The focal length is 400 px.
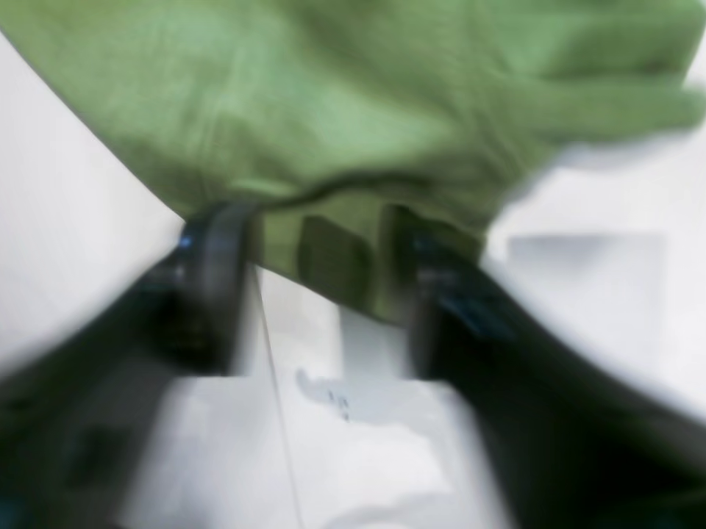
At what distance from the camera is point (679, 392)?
0.143 meters

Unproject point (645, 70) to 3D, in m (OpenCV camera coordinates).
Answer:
(0.079, -0.053, 0.117)

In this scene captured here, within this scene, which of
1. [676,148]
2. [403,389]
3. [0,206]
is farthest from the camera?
[0,206]

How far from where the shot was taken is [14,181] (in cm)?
24.0

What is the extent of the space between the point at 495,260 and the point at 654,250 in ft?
0.159

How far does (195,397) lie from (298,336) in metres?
0.084

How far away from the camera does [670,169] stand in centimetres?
13.1

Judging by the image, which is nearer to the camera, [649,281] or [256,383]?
[649,281]

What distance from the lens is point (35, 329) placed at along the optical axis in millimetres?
265

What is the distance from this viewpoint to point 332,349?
7.24 inches

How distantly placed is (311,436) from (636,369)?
0.452 feet

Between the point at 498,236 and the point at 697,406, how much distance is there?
86 mm

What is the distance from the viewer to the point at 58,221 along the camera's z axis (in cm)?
23.3

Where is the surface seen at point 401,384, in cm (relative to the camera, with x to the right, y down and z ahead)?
(2.0, 5.2, 17.6)

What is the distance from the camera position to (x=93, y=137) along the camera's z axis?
0.208 metres

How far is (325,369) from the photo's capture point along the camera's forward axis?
18.7 cm

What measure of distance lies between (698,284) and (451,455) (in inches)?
4.23

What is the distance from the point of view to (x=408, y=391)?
17.5cm

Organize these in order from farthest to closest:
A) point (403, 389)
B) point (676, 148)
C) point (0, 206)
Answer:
1. point (0, 206)
2. point (403, 389)
3. point (676, 148)

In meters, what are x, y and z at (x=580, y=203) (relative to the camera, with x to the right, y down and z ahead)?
(0.074, -0.020, 0.140)

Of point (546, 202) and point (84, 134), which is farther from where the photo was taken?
point (84, 134)

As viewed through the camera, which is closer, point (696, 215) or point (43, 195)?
point (696, 215)

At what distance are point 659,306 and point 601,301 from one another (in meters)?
0.016
